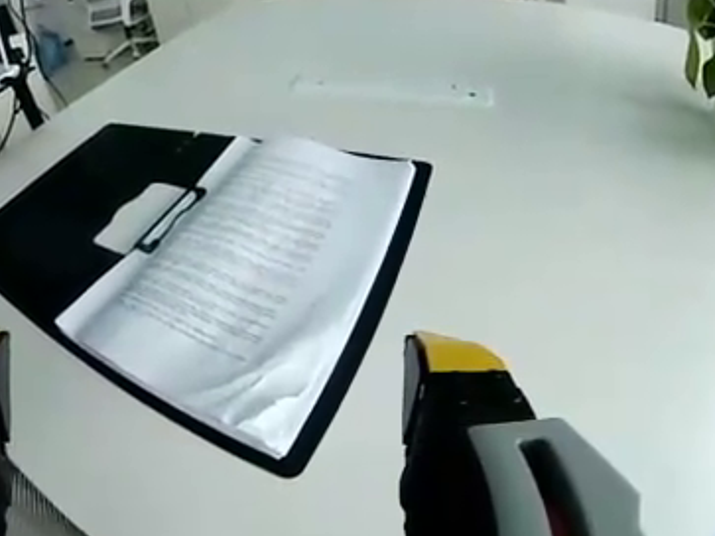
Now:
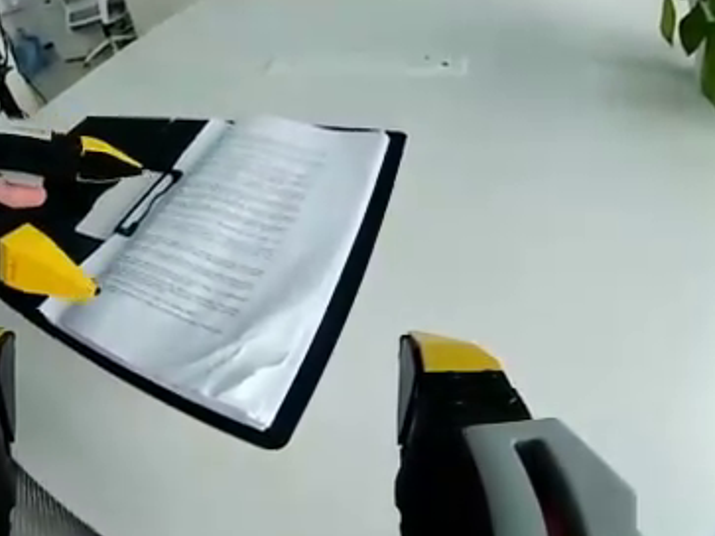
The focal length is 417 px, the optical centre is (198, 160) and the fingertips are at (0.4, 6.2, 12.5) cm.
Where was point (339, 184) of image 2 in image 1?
[365, 213]
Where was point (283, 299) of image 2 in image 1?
[306, 328]
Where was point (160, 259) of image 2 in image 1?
[182, 279]
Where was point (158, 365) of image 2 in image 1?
[177, 389]
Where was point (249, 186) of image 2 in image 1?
[274, 209]
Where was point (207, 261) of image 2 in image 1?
[231, 285]
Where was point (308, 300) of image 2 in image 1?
[330, 331]
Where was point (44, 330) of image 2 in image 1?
[60, 343]
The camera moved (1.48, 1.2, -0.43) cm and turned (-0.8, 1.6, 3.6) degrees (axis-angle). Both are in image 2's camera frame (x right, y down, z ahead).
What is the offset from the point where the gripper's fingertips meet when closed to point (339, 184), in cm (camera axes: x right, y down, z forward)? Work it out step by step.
Same point in image 1: (365, 213)
Lens distortion: too large to triangulate
Estimated depth ≈ 34.8 cm
Right of the camera ≈ 12.3 cm
Down from the camera ≈ 2.1 cm
Offset = (right, down, depth) - fingertips = (12.3, 2.1, 34.8) - (0.4, 6.2, 12.5) = (11.9, -4.1, 22.3) cm
Would the fingertips close on that exact spot? no
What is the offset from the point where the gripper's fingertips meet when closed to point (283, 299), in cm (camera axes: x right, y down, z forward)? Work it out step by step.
Same point in image 1: (306, 328)
Lens distortion: too large to triangulate
Estimated depth ≈ 26.5 cm
Right of the camera ≈ 5.7 cm
Down from the camera ≈ 9.3 cm
Offset = (right, down, depth) - fingertips = (5.7, 9.3, 26.5) - (0.4, 6.2, 12.5) = (5.3, 3.1, 14.0) cm
Would the fingertips close on that exact spot? no
